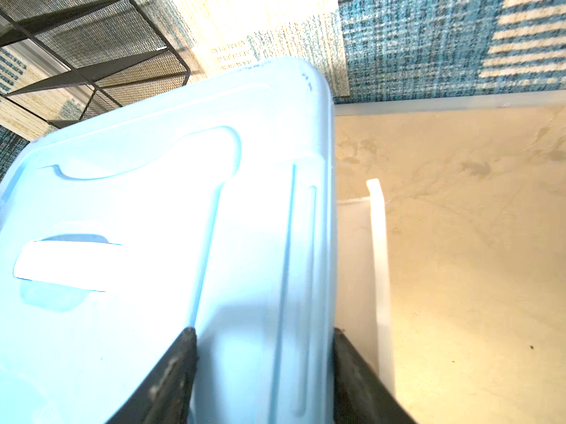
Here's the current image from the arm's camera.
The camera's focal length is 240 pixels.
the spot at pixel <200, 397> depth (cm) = 8.5
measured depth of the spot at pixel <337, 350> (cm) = 8.4
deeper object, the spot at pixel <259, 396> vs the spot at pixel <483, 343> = spot at pixel <483, 343>
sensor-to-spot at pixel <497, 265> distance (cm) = 21.5
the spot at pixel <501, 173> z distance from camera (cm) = 24.1
